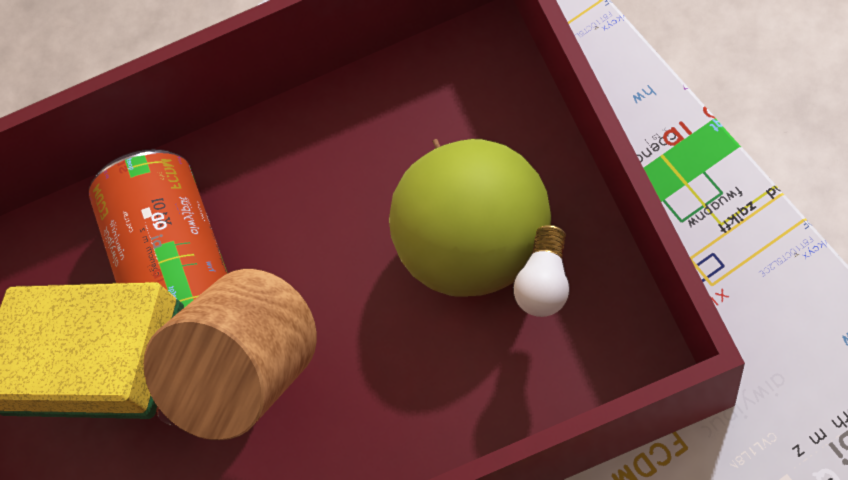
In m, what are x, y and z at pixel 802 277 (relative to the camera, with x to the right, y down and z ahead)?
(0.182, 0.018, 0.623)

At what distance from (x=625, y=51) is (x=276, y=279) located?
234 millimetres

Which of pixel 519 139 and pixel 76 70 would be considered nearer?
pixel 519 139

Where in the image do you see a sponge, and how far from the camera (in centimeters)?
(80, 349), 58.9 centimeters

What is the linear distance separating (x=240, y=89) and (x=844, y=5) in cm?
117.8

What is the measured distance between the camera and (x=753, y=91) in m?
1.633

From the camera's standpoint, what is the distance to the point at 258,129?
69.9 centimetres

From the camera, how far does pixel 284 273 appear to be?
2.185ft

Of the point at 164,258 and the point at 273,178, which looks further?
the point at 273,178

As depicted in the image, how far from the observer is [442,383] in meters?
0.631

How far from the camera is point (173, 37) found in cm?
180.7

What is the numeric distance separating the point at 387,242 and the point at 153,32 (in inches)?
48.95

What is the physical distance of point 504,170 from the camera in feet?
1.936

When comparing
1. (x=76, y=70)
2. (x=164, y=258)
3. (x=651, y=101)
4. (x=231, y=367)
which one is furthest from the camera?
(x=76, y=70)

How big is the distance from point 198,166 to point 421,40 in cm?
13.8

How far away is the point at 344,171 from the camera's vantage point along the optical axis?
0.681m

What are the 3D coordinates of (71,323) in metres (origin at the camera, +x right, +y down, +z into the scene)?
(-0.163, 0.039, 0.599)

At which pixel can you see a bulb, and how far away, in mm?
[543,275], 570 mm

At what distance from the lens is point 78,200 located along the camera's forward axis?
2.302 ft
